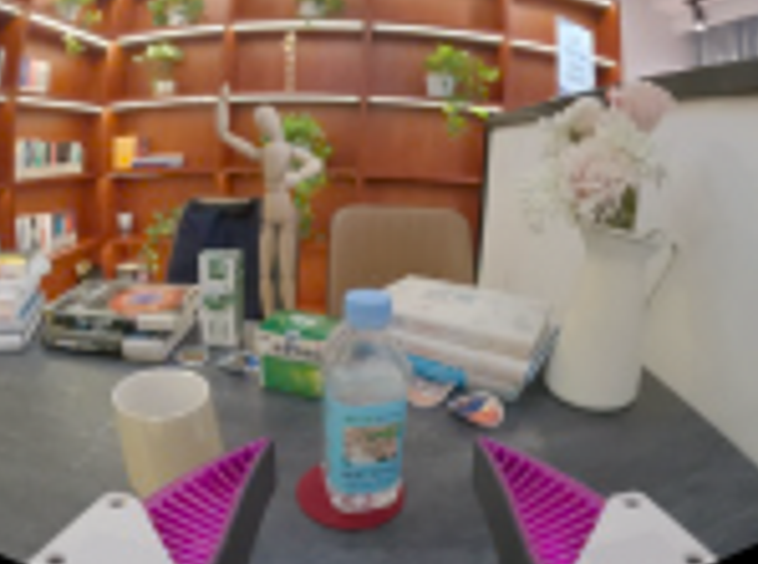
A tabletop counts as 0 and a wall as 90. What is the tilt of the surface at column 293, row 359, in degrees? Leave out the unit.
88

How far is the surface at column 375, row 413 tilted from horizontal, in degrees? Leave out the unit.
88

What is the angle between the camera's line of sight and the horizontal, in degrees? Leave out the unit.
16

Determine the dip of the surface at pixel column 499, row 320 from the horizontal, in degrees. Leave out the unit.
2

